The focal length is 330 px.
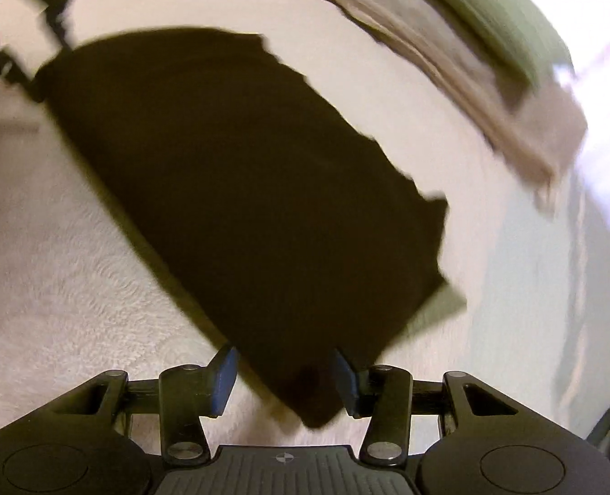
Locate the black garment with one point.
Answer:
(249, 176)

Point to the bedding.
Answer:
[557, 299]

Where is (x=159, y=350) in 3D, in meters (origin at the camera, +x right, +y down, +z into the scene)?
(-0.079, 0.056, 0.169)

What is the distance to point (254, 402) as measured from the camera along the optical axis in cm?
18.0

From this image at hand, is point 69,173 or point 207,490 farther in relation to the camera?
point 69,173

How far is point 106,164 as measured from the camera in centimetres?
19.5

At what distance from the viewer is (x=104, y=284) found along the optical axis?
0.170 meters

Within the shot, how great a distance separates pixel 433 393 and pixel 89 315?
0.172 m

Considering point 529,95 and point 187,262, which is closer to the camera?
point 187,262

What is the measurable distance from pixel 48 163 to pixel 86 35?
0.178 m

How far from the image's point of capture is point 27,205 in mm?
164

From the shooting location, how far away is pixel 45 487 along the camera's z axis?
0.033 m

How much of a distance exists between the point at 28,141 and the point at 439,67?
2.163 feet

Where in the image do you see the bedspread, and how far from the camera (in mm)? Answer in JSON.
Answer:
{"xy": [36, 299], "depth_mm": 146}

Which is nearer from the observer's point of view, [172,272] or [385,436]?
[385,436]

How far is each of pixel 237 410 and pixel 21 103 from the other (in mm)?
286

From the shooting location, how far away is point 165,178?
207mm

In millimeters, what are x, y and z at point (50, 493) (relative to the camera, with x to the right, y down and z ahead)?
(-41, 40, 32)

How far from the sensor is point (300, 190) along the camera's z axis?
252 mm

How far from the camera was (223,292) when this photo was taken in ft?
0.648
